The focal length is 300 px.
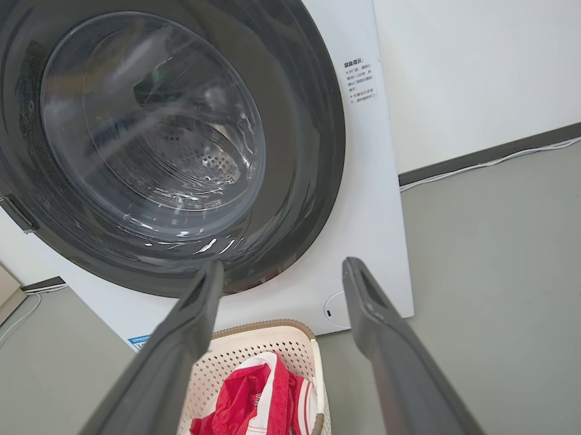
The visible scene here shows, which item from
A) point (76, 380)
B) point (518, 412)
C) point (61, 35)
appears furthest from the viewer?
point (76, 380)

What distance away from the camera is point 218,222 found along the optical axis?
44.5 cm

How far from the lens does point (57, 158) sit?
0.408 m

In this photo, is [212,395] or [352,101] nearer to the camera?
[352,101]

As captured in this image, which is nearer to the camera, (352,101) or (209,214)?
(352,101)

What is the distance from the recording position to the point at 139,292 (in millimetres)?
525

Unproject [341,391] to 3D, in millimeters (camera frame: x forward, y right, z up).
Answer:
(524, 91, -311)

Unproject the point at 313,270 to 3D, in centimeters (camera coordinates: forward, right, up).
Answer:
(49.9, 3.8, -9.1)

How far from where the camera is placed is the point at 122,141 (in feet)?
1.404

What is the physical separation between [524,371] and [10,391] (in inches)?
47.47

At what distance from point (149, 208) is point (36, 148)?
0.173m

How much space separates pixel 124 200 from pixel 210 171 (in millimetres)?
152

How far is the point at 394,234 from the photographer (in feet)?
1.420

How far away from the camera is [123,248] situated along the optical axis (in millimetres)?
454

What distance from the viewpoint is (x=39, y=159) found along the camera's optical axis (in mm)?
394

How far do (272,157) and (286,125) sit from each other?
0.144 ft

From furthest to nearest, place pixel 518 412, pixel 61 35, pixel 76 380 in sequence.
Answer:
pixel 76 380
pixel 518 412
pixel 61 35

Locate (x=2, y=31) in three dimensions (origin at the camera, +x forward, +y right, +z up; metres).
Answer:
(0.287, -0.314, 0.204)

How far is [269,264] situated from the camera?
1.489 ft

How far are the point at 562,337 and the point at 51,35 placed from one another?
85.6 cm

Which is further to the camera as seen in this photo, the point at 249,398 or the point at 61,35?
the point at 249,398

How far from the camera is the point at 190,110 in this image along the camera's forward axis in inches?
15.86

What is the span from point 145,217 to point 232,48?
0.307m
